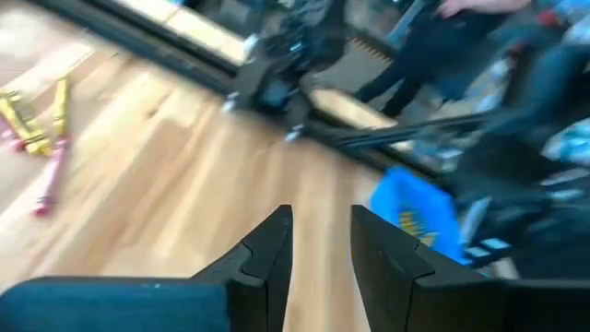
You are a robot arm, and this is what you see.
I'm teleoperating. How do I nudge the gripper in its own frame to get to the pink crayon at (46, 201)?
Left: 0.235 m; down: 0.063 m; forward: 0.141 m
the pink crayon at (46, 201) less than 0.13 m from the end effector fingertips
No
